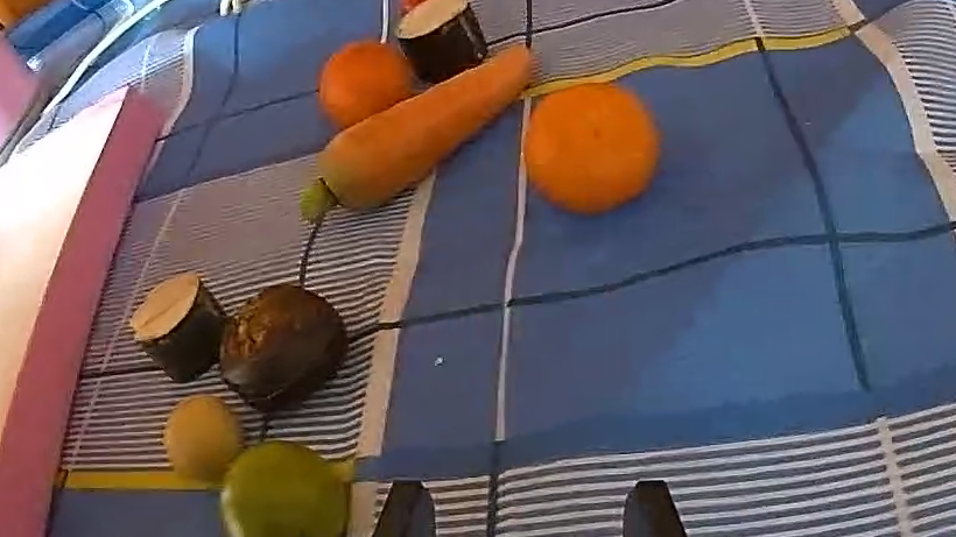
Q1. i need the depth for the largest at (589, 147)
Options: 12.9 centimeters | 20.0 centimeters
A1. 20.0 centimeters

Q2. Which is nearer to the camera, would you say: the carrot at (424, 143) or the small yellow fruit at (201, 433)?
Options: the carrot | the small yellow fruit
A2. the small yellow fruit

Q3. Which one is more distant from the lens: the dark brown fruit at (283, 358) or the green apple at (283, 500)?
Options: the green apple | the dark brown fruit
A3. the dark brown fruit

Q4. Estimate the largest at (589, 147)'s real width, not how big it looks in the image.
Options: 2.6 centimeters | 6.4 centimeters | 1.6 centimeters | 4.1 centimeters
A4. 4.1 centimeters

